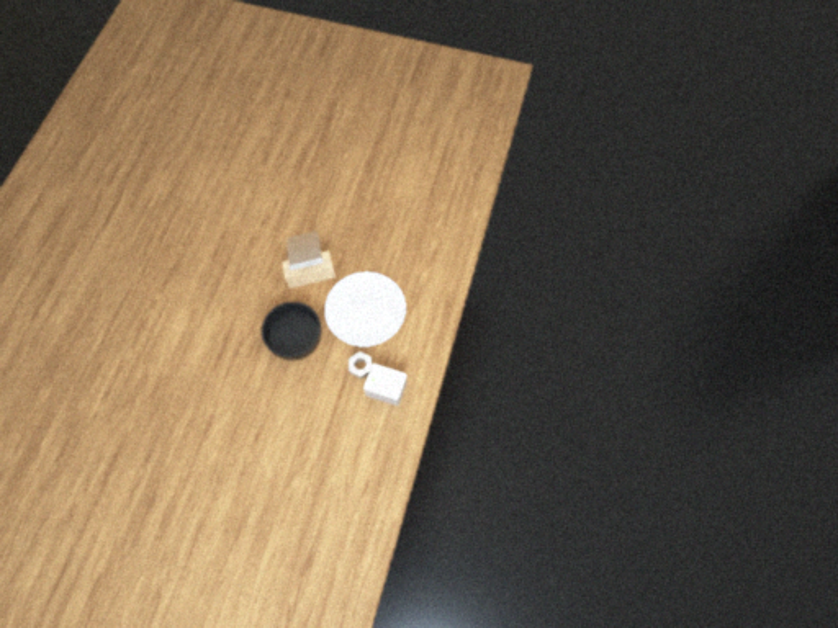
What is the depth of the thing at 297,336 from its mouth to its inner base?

0.033m.

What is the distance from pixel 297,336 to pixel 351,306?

0.114m.

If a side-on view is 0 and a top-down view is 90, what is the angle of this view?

67°.

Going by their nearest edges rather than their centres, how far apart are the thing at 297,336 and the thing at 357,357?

0.063m.

